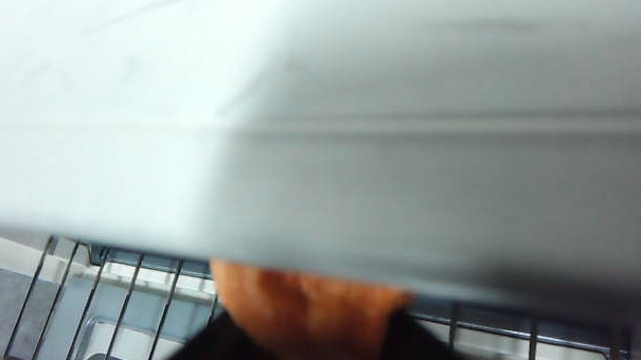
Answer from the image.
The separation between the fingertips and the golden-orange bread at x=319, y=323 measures 4.1 cm.
